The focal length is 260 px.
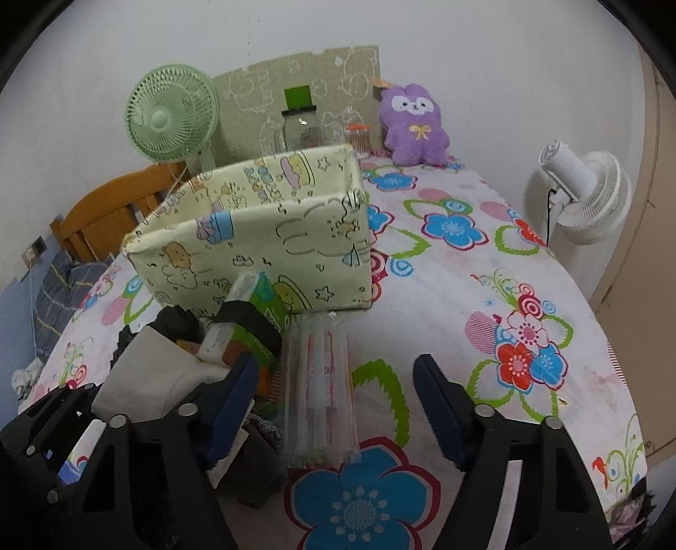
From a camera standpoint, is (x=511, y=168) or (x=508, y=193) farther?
(x=508, y=193)

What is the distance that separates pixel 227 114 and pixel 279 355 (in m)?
0.645

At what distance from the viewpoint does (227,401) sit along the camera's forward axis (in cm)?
7.7

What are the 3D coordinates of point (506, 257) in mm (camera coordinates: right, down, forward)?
(181, -34, 231)

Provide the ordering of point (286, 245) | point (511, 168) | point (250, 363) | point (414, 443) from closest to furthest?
point (250, 363) → point (414, 443) → point (286, 245) → point (511, 168)

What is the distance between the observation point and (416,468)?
11.6 cm

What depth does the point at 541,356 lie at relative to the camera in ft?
0.483

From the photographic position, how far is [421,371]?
3.91 inches

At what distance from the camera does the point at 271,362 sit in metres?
0.169

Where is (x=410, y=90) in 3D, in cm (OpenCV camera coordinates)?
(16.7, -44.6, 43.8)

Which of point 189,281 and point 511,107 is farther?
point 511,107

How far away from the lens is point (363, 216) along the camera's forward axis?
150 millimetres

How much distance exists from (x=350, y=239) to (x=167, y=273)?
0.141m

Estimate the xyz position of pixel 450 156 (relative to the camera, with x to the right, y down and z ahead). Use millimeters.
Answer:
(262, -306, 499)

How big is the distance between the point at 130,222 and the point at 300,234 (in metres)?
0.916

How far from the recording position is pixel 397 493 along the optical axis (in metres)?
0.106

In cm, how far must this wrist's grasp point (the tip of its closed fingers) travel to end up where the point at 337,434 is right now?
5.1

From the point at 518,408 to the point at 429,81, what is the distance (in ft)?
2.168

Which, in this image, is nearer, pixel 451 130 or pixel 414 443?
pixel 414 443

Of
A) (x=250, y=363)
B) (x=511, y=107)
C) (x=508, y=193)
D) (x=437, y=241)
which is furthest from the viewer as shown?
(x=508, y=193)

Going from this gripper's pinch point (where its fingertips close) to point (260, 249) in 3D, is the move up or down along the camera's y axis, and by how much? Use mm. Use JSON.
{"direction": "up", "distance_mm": 62}

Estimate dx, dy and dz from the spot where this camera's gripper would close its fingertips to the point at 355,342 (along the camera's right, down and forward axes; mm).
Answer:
(13, 2, 57)

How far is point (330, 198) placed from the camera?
0.143m

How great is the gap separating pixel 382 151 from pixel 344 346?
0.546 meters

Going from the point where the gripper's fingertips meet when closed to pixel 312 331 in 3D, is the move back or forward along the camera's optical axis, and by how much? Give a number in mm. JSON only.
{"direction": "forward", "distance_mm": 65}

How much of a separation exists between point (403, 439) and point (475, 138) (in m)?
0.702

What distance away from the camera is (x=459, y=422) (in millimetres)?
66
